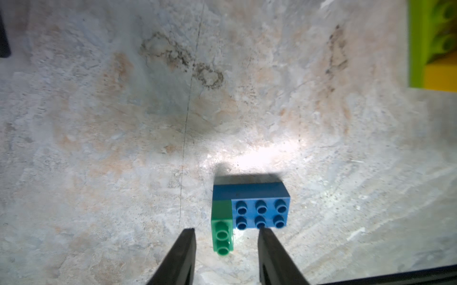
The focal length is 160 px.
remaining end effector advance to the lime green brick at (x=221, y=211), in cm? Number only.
2.6

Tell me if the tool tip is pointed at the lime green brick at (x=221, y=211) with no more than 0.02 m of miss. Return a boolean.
True

